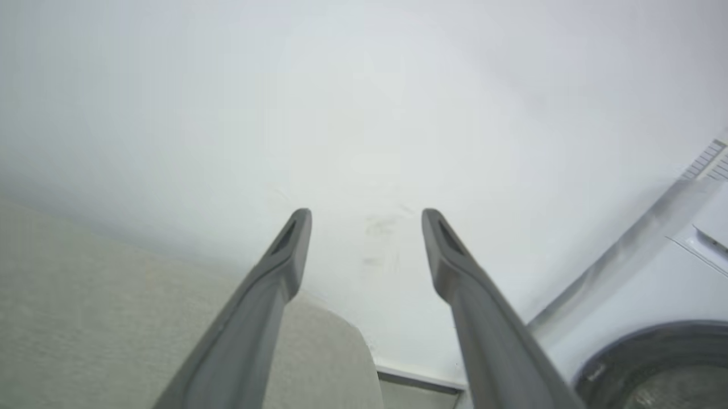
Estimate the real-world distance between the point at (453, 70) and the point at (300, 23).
roughly 24.3cm

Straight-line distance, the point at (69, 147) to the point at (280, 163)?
roughly 34.3cm

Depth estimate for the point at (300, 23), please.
roughly 39.2cm

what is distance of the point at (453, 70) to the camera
roughly 44.1cm

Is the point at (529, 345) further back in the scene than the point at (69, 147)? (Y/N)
N

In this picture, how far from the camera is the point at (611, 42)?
roughly 44.3cm

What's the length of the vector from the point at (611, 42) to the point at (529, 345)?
roughly 61.6cm

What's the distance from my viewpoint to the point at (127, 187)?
roughly 47.4cm

